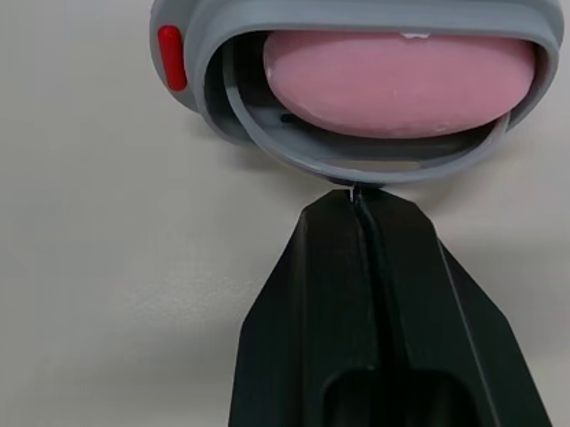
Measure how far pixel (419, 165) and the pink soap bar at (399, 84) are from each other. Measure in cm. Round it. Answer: That's roughly 2 centimetres.
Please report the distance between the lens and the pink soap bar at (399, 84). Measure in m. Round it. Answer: Close to 0.09 metres.
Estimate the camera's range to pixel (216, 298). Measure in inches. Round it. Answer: About 5 inches.
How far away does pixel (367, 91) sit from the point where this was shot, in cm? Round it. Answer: That's 9 centimetres.
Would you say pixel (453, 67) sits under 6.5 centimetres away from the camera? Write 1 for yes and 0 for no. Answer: 0
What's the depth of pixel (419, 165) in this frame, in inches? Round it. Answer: It's about 4 inches away.
